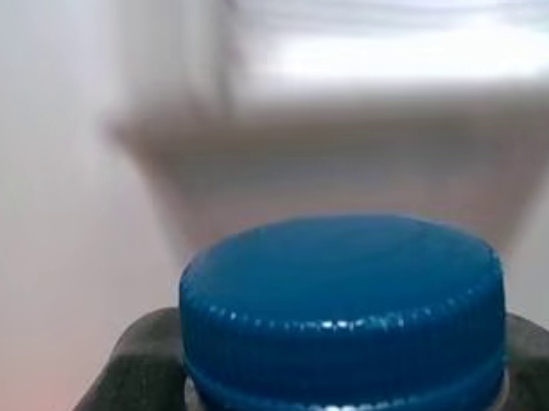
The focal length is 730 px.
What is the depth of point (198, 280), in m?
0.07
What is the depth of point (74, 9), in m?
0.22
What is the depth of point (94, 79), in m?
0.23
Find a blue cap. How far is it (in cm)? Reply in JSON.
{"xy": [345, 334], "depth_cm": 5.8}
